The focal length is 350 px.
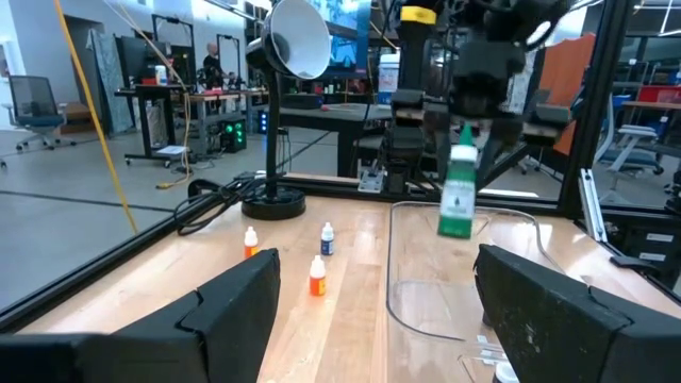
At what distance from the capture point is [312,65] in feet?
1.98

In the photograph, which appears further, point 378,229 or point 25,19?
point 25,19

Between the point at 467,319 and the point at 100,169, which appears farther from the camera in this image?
the point at 100,169

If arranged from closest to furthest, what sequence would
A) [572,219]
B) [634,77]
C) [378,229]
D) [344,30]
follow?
[378,229], [572,219], [344,30], [634,77]

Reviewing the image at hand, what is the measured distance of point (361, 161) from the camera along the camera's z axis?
112.4 centimetres

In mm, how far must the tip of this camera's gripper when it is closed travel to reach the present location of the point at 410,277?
386

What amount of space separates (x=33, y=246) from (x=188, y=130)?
8.013 ft

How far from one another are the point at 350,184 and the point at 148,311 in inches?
20.46

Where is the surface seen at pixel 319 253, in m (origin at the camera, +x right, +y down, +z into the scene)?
(-0.036, 0.089, 0.529)

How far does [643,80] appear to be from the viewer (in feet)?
14.36

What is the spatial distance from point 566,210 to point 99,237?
2.81 meters

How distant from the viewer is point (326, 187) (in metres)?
0.80

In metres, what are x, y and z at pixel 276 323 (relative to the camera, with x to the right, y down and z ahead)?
(-0.073, 0.139, 0.372)

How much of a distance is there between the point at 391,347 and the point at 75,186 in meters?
4.19

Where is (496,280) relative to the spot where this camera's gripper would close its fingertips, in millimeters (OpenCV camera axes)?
(31, 4, -17)

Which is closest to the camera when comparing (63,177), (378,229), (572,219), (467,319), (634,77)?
(467,319)

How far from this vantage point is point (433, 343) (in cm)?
35.3

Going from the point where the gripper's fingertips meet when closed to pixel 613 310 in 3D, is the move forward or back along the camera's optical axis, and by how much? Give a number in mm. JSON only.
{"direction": "back", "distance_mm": 46}

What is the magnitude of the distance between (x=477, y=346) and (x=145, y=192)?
365.8 centimetres

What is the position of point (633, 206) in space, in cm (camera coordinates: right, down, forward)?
(62.2, 2.5, 73.0)

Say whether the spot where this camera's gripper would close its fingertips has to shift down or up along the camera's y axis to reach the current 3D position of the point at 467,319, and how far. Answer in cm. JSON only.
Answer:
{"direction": "down", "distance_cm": 12.3}

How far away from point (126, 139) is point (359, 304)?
227.23 inches

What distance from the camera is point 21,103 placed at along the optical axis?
4361 mm

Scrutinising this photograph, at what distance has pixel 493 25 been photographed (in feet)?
1.12

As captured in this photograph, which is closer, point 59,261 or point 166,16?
point 59,261

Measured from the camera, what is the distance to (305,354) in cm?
33.1

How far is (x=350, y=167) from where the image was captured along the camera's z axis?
1.17m
